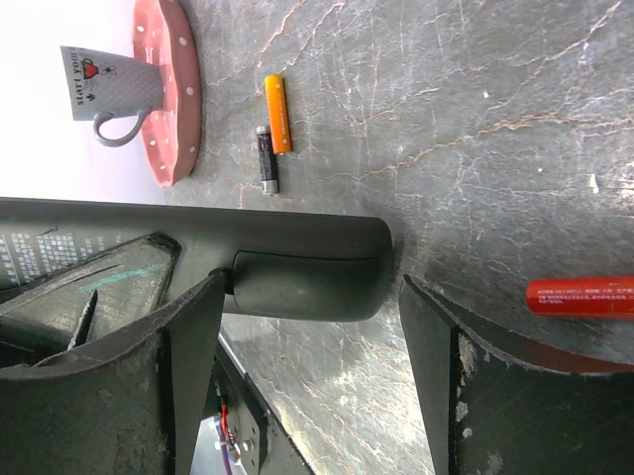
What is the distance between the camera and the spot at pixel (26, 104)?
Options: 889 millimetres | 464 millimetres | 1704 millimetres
464 millimetres
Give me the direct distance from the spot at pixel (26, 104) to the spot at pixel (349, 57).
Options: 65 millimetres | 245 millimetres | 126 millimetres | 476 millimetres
476 millimetres
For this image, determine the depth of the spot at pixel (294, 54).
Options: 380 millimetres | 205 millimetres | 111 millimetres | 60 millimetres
205 millimetres
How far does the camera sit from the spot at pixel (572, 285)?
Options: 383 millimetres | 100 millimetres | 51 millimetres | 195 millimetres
100 millimetres
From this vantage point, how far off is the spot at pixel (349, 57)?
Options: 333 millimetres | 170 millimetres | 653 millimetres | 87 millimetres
170 millimetres
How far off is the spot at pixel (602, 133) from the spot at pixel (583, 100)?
10 millimetres
